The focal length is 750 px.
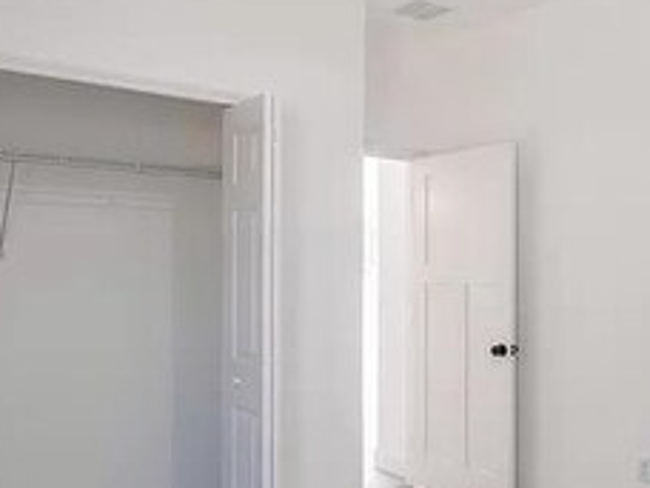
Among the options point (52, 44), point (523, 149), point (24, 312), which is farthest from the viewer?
point (523, 149)

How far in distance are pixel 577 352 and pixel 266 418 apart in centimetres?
182

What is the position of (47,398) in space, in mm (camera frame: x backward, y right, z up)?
(-3580, -1242, -715)

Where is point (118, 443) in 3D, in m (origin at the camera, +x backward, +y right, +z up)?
(-3.73, -0.97, -0.97)

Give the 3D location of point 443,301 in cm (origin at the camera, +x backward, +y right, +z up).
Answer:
(-460, 77, -36)

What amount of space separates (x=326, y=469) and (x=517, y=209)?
71.4 inches

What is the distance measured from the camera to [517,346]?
415cm

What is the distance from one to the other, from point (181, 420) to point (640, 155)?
2679 mm

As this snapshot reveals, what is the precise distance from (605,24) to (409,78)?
153cm

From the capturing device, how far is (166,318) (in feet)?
12.7

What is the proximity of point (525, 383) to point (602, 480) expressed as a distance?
2.28 ft

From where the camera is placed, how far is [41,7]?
294 cm

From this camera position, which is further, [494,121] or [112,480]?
[494,121]

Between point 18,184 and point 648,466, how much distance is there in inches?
127

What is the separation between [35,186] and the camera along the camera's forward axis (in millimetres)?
3563

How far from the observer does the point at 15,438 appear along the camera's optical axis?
138 inches

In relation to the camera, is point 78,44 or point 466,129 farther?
point 466,129

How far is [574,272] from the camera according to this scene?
390 cm

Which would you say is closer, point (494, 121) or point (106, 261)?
point (106, 261)

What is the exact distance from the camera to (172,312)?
389cm

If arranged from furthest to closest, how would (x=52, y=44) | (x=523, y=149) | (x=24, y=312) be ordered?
(x=523, y=149), (x=24, y=312), (x=52, y=44)

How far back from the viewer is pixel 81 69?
2.99 metres

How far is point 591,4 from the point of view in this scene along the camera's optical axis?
387 cm
